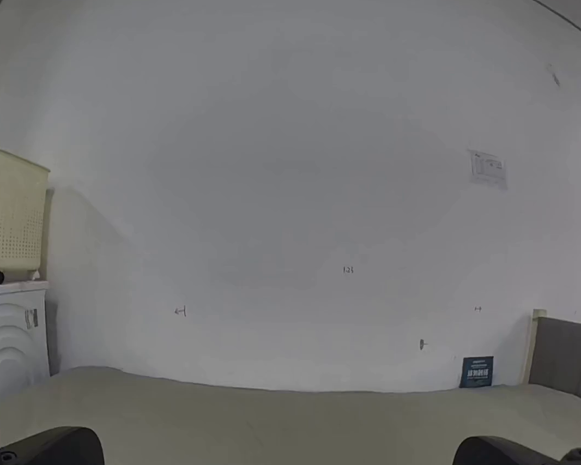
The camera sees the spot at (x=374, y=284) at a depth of 115.1 cm.
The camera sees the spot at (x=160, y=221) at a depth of 116.4 cm.
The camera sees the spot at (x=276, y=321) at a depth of 111.8 cm.
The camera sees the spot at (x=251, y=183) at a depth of 119.4 cm.
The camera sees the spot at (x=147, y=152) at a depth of 120.5 cm.
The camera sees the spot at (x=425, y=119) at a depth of 126.4 cm.
